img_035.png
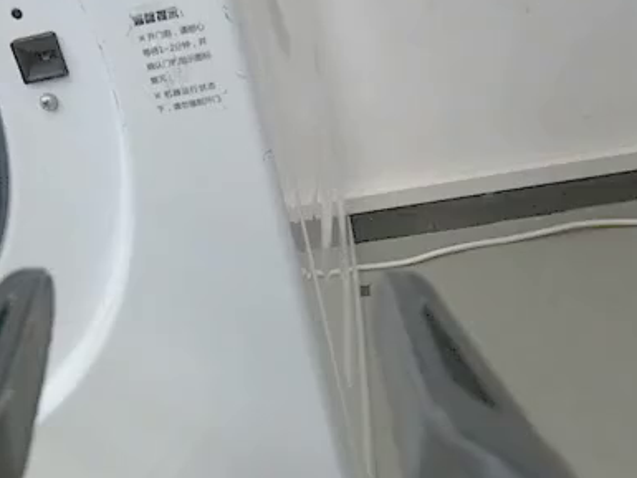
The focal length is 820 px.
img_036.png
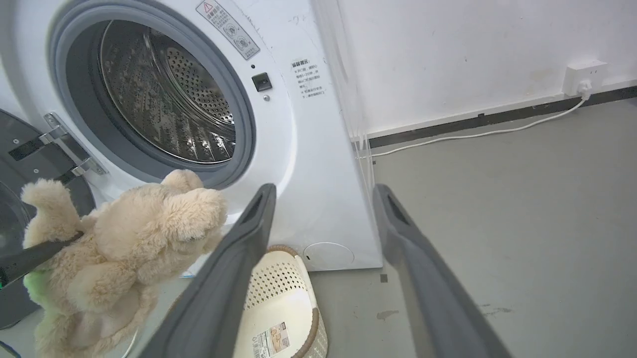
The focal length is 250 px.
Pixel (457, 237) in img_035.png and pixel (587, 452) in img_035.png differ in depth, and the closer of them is pixel (587, 452) in img_035.png.
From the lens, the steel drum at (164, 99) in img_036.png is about 19.1 inches away.
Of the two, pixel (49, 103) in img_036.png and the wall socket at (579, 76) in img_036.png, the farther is the wall socket at (579, 76) in img_036.png.
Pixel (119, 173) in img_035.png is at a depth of 15.5 inches.
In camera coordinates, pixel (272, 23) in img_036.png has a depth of 10.7 inches.
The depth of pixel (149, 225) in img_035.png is 15.4 inches.
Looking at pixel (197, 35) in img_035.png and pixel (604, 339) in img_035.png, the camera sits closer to pixel (197, 35) in img_035.png.
